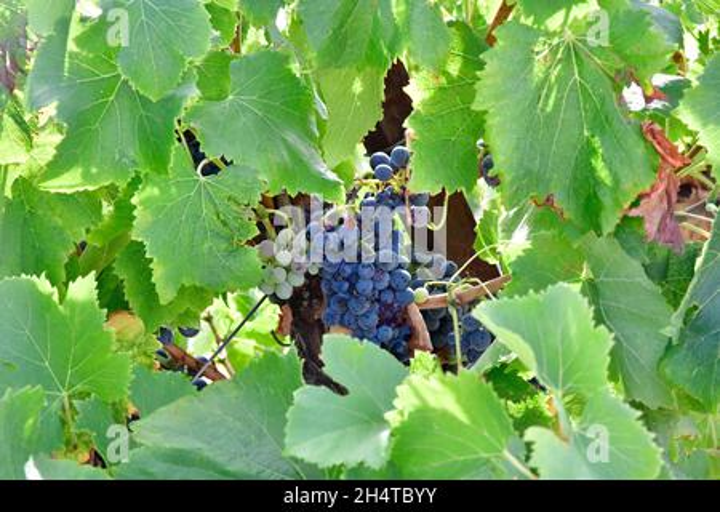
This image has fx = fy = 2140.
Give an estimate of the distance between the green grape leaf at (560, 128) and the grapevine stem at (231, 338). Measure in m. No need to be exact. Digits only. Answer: 0.4
